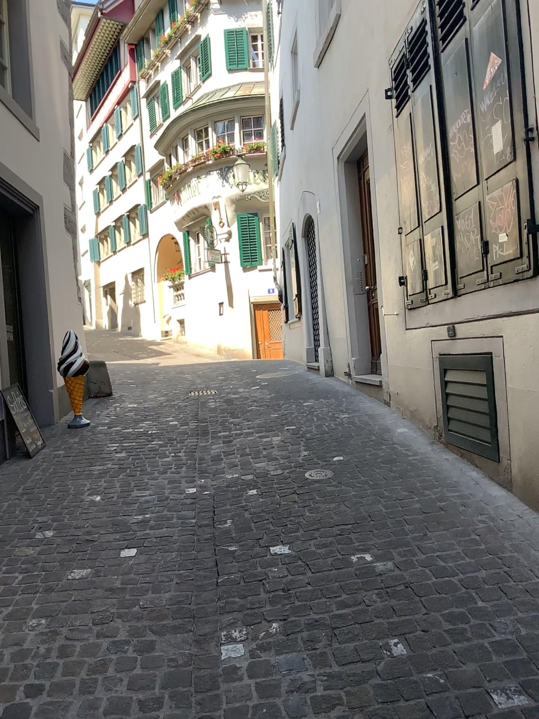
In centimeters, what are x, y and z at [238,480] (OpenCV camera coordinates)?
(-21, 81, 398)

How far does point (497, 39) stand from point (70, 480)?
369 cm

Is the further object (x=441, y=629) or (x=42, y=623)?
(x=42, y=623)

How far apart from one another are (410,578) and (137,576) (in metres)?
1.23

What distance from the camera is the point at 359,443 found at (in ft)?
15.0

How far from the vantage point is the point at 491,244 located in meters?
3.28

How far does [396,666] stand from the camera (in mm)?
2014

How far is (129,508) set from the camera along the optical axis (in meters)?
3.61

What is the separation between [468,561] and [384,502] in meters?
0.78

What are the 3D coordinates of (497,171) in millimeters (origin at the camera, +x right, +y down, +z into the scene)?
(1177, -967, 3121)

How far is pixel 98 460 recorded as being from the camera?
15.0 ft

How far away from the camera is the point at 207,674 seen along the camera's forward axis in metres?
2.06

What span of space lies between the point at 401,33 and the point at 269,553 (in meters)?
3.85

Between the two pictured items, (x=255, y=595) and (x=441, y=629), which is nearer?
(x=441, y=629)

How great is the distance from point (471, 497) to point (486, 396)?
64 cm

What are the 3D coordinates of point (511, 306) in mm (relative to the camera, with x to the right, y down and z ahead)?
(1268, -270, 3166)

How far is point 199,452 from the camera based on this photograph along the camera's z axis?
4.67 meters

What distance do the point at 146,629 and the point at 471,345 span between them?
249 centimetres

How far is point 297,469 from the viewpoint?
4.11 metres

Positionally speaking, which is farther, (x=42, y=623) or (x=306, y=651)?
(x=42, y=623)

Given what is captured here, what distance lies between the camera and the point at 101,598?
102 inches
